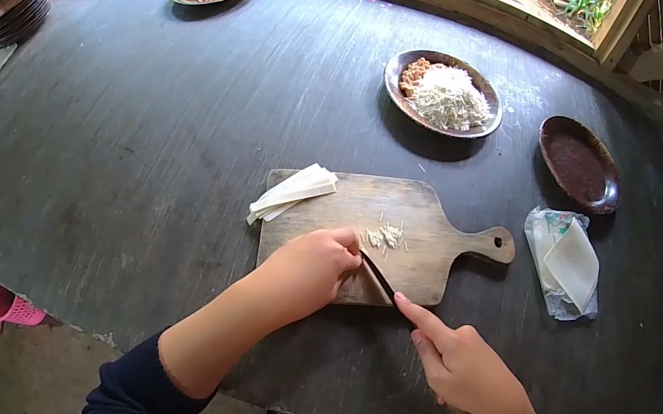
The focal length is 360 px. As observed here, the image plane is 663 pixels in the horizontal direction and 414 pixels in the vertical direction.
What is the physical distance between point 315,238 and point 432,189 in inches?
7.75

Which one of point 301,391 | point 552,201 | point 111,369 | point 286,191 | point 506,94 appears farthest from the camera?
point 506,94

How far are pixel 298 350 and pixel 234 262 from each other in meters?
0.123

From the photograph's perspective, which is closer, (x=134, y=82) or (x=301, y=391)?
(x=301, y=391)

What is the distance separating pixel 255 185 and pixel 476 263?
29.5 cm

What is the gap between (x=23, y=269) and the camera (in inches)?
14.06

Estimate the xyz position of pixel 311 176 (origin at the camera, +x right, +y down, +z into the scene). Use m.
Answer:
(-0.024, -0.037, 0.432)

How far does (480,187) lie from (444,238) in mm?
115

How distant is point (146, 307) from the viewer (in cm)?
36.0

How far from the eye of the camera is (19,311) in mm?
985

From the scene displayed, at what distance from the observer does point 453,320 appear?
15.43 inches

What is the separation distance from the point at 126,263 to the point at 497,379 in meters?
0.422

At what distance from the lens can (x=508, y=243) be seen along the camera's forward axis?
427 millimetres

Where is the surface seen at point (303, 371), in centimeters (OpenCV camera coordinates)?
(-2.8, 17.2, 34.8)

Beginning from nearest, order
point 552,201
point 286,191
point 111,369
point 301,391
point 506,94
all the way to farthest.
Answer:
point 111,369 < point 301,391 < point 286,191 < point 552,201 < point 506,94

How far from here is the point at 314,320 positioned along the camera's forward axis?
375mm

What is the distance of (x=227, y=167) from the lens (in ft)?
1.480

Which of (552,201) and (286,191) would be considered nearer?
(286,191)

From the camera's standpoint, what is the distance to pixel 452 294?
0.404 m

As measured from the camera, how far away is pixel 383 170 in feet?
1.546

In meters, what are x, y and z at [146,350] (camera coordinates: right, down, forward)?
(-0.171, 0.130, 0.280)

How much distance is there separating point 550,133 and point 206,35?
0.629 m
